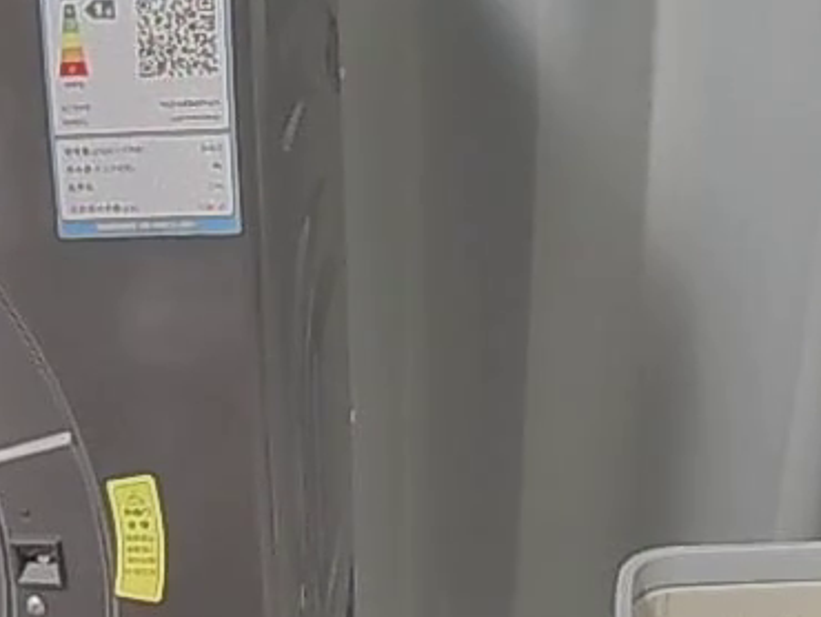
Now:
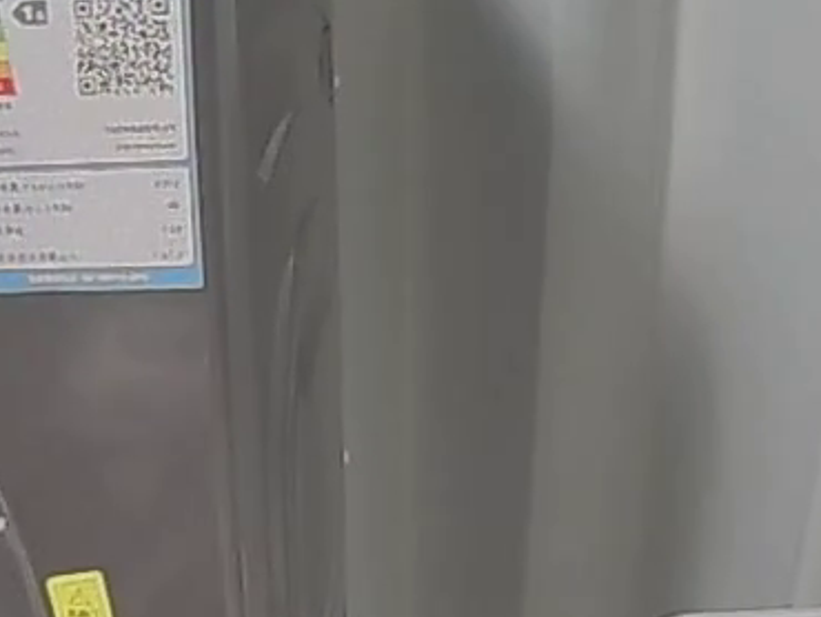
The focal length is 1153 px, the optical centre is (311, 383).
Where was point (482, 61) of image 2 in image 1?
[474, 52]
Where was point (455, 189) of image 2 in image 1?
[451, 171]
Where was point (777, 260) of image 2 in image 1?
[750, 235]
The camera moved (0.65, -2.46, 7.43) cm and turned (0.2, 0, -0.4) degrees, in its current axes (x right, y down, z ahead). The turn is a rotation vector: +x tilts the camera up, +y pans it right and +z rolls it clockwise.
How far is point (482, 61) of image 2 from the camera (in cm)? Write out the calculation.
Same point in image 1: (474, 52)
Lens distortion: too large to triangulate
Depth ~ 84.7 cm
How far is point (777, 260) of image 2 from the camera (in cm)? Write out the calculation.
Same point in image 1: (750, 235)
Lens distortion: too large to triangulate
Depth ~ 89.3 cm
